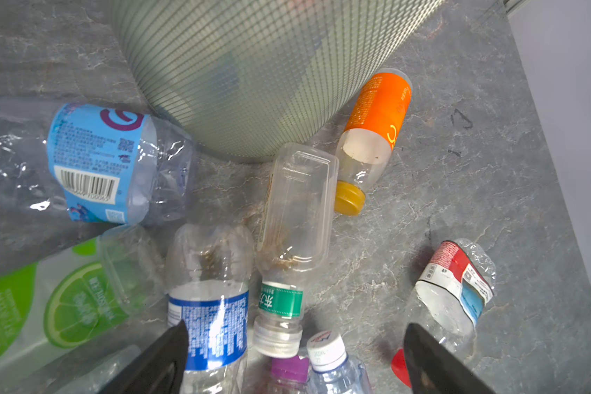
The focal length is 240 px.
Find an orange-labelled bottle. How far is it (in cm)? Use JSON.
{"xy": [368, 138], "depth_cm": 24.0}
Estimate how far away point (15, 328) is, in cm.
12.8
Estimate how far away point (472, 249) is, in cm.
28.2
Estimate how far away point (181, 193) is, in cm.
17.7
